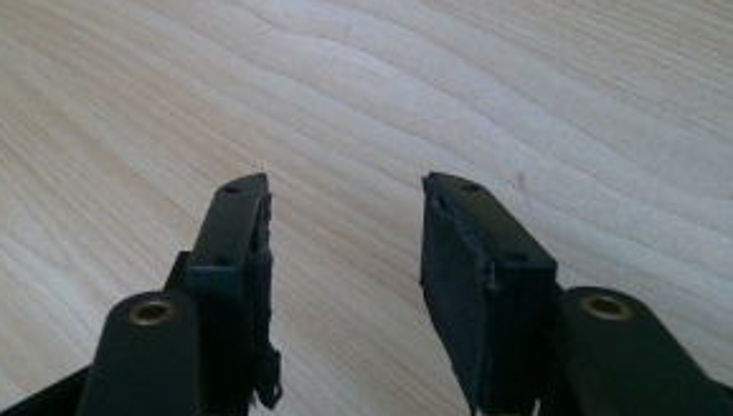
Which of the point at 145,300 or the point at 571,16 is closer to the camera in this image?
the point at 145,300

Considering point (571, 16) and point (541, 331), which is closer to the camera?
point (541, 331)

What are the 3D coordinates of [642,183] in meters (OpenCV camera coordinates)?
(0.077, -0.007, 0.165)

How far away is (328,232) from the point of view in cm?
16.9

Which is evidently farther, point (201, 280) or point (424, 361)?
point (424, 361)

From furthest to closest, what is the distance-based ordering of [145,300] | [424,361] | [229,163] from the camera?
[229,163], [424,361], [145,300]

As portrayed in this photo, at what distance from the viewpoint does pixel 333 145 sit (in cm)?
17.6

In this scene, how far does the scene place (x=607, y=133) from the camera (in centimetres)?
17.0

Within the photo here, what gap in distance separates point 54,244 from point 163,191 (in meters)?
0.042

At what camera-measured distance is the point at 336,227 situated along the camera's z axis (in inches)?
6.67

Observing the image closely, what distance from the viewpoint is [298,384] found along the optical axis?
0.520ft

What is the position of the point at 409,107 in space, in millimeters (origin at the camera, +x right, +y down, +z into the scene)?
(13, -32, 177)

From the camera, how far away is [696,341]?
0.154 m

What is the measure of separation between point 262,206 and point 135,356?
0.038 m

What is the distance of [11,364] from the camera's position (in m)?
0.166

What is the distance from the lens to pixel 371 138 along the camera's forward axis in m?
0.176

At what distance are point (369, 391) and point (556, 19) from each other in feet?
0.422

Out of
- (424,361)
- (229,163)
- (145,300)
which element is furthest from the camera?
(229,163)

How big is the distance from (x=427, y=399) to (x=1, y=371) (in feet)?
0.437

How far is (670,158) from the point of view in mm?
167

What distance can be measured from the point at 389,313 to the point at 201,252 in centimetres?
9.5

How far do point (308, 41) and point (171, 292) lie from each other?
0.440 ft

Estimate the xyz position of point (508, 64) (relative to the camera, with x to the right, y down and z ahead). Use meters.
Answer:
(0.044, -0.045, 0.178)
